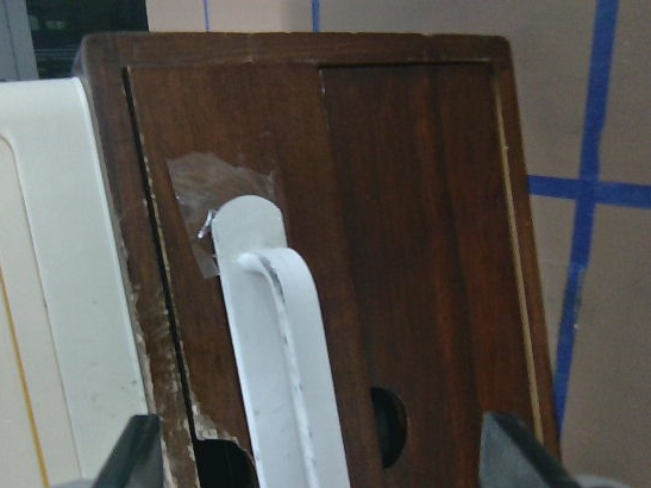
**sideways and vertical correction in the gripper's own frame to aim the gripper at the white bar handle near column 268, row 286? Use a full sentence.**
The in-plane displacement from the gripper axis to the white bar handle near column 268, row 286 amounts to 0.7 inches left and 1.1 inches up.

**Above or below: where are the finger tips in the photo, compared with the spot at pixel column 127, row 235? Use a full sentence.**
The finger tips appear below the spot at pixel column 127, row 235 in the photo.

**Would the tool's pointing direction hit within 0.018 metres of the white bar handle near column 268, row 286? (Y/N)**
N.

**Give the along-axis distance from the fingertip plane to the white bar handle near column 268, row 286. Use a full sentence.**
The forward distance from the fingertips along the gripper's axis to the white bar handle near column 268, row 286 is 1.9 inches.

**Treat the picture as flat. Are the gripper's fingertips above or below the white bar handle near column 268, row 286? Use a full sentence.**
In the picture, the gripper's fingertips are below the white bar handle near column 268, row 286.

